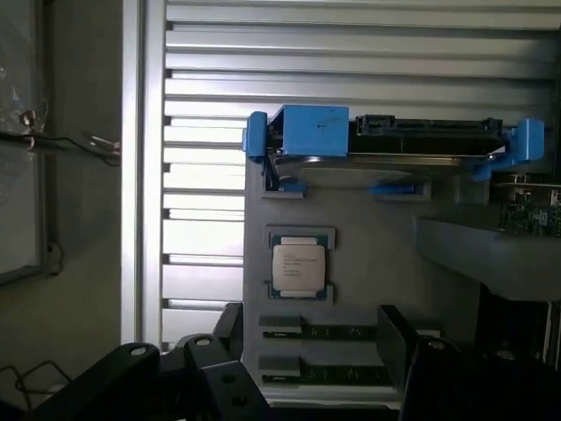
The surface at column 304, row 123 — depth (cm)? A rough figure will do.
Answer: 14 centimetres
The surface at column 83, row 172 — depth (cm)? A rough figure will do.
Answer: 112 centimetres
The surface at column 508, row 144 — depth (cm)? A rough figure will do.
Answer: 14 centimetres
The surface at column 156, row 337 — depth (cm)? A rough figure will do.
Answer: 31 centimetres
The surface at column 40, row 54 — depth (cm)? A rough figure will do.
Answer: 104 centimetres
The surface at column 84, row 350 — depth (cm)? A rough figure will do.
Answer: 115 centimetres
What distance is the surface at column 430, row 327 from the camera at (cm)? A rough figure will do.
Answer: 29 centimetres
